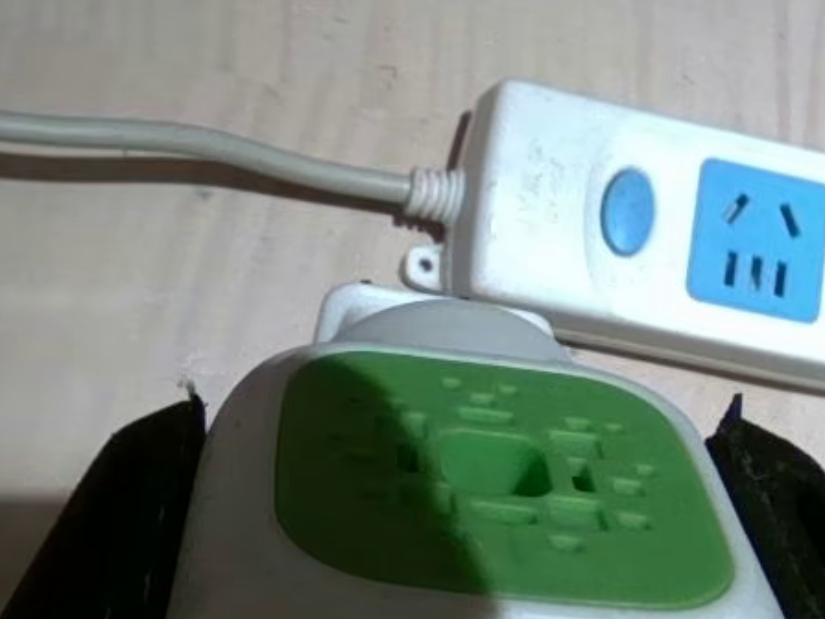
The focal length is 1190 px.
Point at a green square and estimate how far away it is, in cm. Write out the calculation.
Location: (477, 477)
Edge pixels: (278, 457), (711, 503)
Span in pixels = √((711 − 278)² + (503 − 457)²) = 435 px
Real span ≈ 3.3 cm
Distance from the camera = focal length × real span ÷ span in pixels = 1190 × 3.3 ÷ 435 = 9.0 cm
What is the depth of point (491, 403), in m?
0.095
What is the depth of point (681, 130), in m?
0.281
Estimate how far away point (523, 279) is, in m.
0.270
